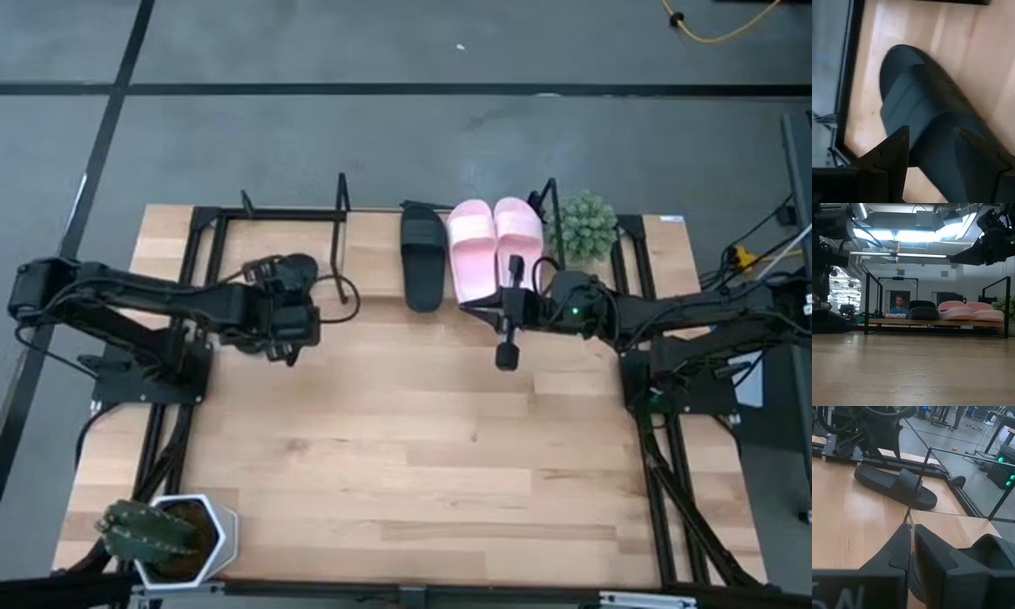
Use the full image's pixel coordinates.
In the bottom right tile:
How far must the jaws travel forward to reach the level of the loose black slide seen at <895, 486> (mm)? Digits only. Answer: 359
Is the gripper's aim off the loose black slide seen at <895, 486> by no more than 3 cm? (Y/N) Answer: N
